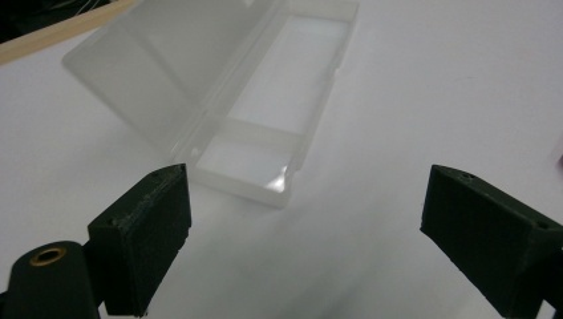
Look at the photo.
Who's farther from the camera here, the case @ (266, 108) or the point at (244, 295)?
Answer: the case @ (266, 108)
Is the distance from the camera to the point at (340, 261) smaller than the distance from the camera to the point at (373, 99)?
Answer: yes
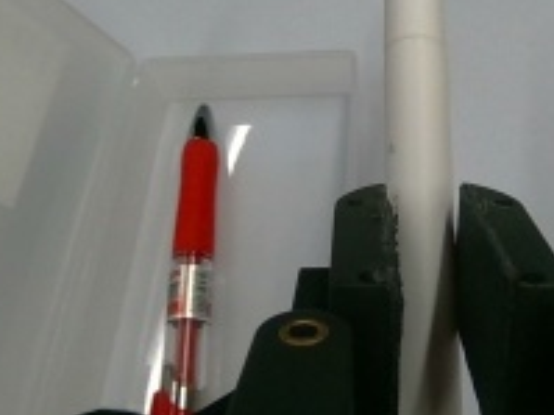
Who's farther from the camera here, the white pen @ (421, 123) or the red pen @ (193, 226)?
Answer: the red pen
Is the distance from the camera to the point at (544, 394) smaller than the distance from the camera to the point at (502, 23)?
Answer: yes
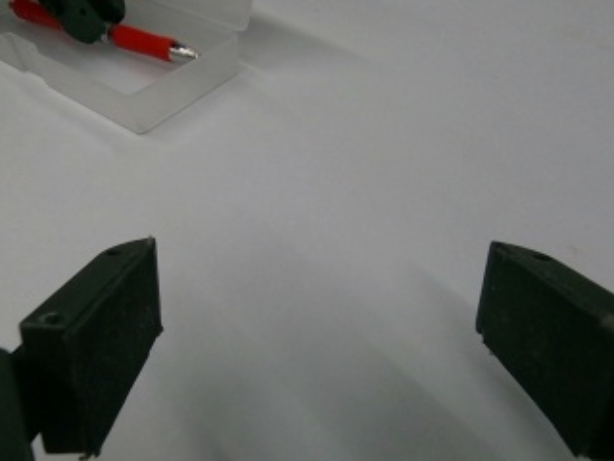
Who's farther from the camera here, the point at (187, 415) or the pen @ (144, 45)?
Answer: the pen @ (144, 45)
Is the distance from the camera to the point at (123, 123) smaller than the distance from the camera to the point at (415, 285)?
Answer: no
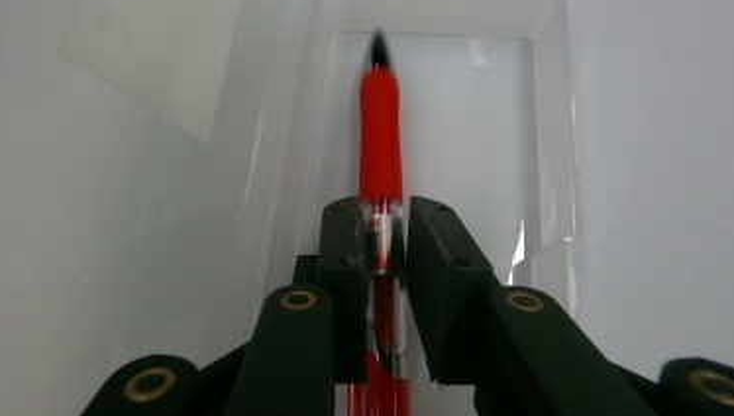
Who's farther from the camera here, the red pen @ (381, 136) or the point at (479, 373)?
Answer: the red pen @ (381, 136)
